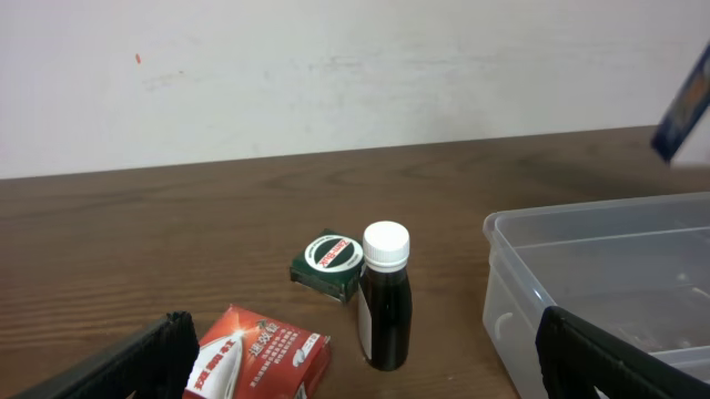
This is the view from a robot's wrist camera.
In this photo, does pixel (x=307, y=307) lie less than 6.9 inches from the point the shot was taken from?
no
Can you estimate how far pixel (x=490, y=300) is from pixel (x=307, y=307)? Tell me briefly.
Estimated: 6.2 inches.
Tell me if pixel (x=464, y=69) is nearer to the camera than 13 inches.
no
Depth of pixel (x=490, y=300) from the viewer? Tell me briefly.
About 10.8 inches from the camera.
